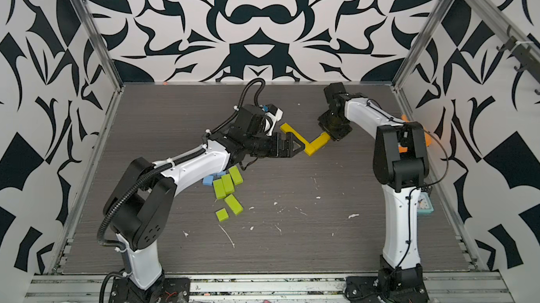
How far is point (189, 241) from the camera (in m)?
0.846
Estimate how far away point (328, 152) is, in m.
1.033
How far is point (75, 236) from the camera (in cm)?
85.7
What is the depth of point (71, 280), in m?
0.786
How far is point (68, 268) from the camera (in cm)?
80.3
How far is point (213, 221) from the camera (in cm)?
87.5
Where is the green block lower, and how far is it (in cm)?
(231, 201), 90.2 cm
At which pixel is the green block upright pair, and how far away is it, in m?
(222, 187), 0.932 m
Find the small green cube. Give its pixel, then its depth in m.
(222, 215), 0.877 m
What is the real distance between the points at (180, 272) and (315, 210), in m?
0.423
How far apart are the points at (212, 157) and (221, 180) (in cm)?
36.2
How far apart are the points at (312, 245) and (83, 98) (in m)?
0.886
